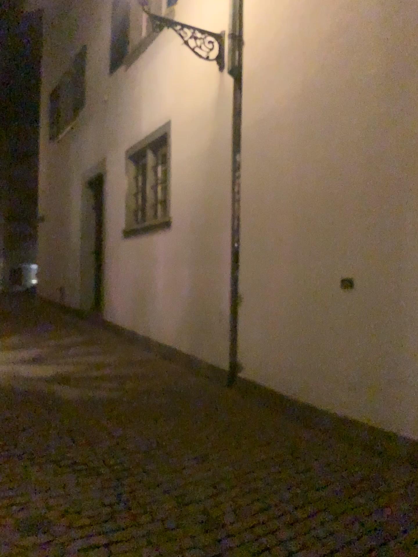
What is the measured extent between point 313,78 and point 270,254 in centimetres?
157

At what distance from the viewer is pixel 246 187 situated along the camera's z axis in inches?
189

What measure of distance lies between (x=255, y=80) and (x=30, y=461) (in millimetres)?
3887

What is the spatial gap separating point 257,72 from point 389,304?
2.71 metres

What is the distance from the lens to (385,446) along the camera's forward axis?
3.24 meters

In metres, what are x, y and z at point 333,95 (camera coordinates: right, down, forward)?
(1.01, -1.42, 3.79)

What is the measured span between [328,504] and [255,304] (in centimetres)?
212

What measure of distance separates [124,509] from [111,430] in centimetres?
113

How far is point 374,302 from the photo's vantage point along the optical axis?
3387 mm

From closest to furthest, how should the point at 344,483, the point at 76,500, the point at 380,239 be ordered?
the point at 76,500 → the point at 344,483 → the point at 380,239

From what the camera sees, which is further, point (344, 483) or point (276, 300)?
point (276, 300)

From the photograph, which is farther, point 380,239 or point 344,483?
point 380,239

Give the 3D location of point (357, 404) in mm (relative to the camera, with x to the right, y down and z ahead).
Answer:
(1100, 978, 3469)

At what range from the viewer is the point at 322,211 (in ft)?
12.6

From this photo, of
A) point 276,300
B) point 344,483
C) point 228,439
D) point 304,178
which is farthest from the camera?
point 276,300

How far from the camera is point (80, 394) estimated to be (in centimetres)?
461

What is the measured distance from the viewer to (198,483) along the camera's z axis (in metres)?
2.99

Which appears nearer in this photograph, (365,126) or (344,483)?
(344,483)

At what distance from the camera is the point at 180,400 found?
4.53 metres

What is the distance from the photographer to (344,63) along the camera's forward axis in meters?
3.70

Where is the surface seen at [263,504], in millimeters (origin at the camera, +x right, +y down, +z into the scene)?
(325, 1367, 2760)

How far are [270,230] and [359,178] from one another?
1.08m

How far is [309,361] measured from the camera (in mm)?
3887
